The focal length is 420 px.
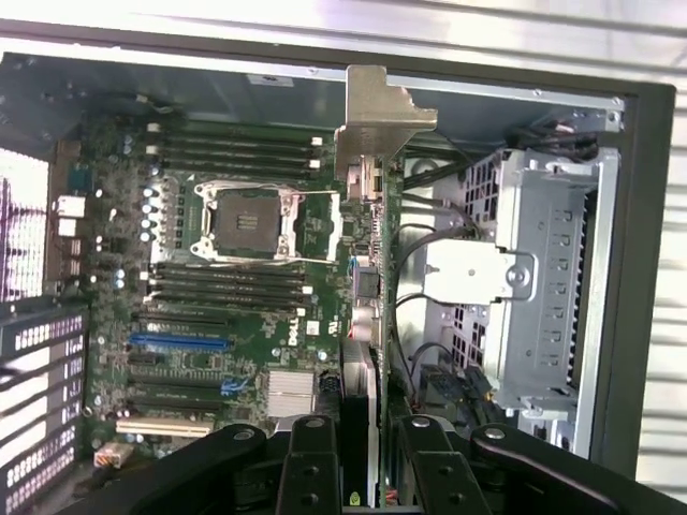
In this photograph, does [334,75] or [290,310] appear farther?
[290,310]

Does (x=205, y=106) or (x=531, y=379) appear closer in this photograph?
(x=531, y=379)

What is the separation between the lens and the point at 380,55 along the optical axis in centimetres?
24.9

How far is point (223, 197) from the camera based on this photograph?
15.50 inches

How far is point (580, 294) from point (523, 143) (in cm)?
12.8

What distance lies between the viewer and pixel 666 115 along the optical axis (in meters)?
0.259

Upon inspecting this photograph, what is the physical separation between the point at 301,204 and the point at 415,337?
6.78 inches

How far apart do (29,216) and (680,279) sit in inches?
23.43

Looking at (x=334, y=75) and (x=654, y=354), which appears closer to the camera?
(x=334, y=75)

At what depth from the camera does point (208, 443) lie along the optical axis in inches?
3.72

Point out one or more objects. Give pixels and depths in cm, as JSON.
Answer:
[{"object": "motherboard", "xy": [248, 311], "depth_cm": 39.9}]

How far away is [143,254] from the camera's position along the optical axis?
394mm

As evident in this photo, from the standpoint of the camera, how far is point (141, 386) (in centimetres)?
39.8

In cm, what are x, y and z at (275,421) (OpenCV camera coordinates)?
(-6.5, 15.3, 40.5)

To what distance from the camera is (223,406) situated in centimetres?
40.1

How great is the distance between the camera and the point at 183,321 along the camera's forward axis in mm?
392

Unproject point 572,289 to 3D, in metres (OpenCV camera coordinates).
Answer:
(0.181, 0.021, 0.330)

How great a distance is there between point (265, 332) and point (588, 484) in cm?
34.3
